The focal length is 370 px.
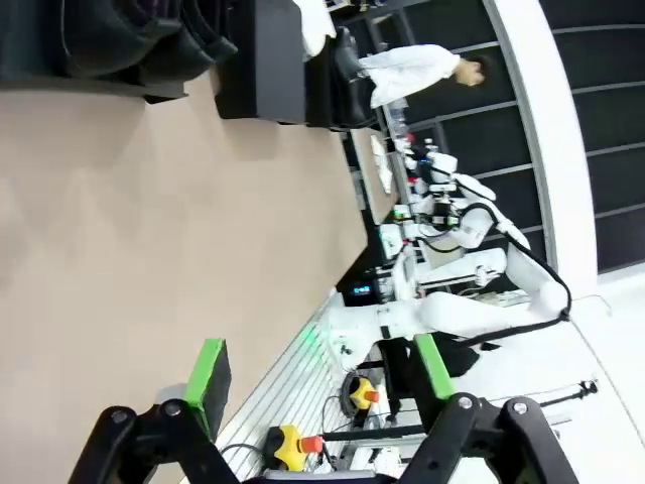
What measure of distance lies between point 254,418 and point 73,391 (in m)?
0.505

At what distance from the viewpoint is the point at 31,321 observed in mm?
206

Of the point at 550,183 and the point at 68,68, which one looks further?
the point at 550,183

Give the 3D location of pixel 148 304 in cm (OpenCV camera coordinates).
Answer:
(-17.1, 5.6, 32.9)

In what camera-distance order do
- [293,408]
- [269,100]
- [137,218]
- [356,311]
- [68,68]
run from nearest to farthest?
[68,68], [137,218], [269,100], [293,408], [356,311]

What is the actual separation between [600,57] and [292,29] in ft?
13.757

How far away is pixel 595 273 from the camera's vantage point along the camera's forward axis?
331.0 centimetres

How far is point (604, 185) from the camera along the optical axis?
3.103 meters

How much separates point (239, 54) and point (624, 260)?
4.464 meters

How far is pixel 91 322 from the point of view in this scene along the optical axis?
0.854 feet

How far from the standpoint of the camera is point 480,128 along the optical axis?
3.789 m

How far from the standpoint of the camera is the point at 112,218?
1.000 feet

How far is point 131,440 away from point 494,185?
4.356 meters

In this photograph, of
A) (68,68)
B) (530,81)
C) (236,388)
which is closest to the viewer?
(68,68)

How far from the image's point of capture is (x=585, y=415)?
1.924m

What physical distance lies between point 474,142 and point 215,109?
398.1cm

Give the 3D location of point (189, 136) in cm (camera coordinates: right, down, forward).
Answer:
(-17.3, -14.5, 44.2)

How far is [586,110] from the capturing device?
302.5 cm

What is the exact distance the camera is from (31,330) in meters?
0.205

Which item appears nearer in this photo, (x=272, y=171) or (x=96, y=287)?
(x=96, y=287)

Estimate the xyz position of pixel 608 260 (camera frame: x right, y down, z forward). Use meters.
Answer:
(3.221, 0.148, 3.223)

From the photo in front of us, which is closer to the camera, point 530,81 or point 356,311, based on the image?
point 356,311

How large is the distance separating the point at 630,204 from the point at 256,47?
433.7 cm
